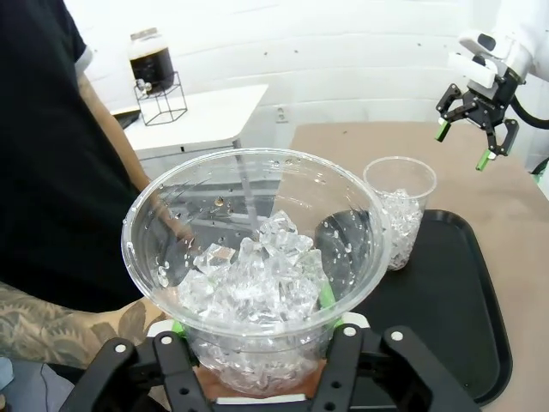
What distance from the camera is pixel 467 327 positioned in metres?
0.321

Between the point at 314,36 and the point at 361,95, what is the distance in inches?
16.75

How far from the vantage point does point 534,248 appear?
0.388 metres

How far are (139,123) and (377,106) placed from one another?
1.267 metres

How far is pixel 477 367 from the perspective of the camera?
0.907ft

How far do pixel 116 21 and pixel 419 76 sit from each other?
1.860 meters

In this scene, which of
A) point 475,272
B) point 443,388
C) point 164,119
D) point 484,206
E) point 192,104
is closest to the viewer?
point 443,388

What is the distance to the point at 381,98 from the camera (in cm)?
161.8

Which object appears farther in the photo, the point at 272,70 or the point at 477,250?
the point at 272,70

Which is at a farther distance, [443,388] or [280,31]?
[280,31]

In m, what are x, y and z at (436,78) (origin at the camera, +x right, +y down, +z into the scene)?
(0.914, -0.742, 1.480)

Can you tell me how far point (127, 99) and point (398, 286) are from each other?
2062 mm

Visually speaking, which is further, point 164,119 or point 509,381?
point 164,119

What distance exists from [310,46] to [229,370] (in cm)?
171.4

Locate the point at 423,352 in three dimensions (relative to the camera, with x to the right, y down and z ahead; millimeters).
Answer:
(48, 46, 85)

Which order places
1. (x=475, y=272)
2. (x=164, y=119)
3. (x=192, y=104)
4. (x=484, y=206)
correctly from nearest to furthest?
(x=475, y=272) → (x=484, y=206) → (x=164, y=119) → (x=192, y=104)

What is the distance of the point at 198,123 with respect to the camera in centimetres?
101.2

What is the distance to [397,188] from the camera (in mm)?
377

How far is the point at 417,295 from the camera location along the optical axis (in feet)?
1.230

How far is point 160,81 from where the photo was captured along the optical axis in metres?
1.010

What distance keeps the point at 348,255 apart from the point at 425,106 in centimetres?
179.5

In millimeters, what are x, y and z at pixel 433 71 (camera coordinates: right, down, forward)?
(892, -774, 1460)

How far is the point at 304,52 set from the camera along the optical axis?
154.3cm
